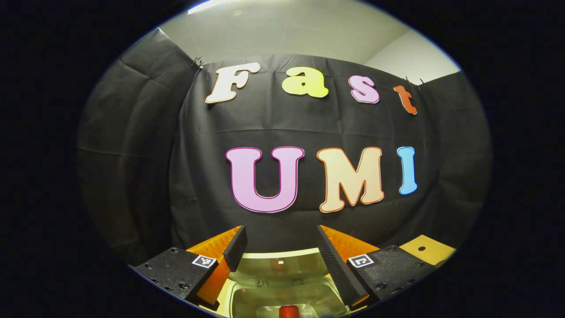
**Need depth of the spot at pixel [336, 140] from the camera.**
Roughly 54.6cm

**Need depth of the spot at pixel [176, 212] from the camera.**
Roughly 49.0cm

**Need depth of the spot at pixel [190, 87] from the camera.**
Roughly 55.1cm

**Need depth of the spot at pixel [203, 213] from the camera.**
Roughly 52.2cm

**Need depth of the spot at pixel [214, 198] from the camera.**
Roughly 51.8cm

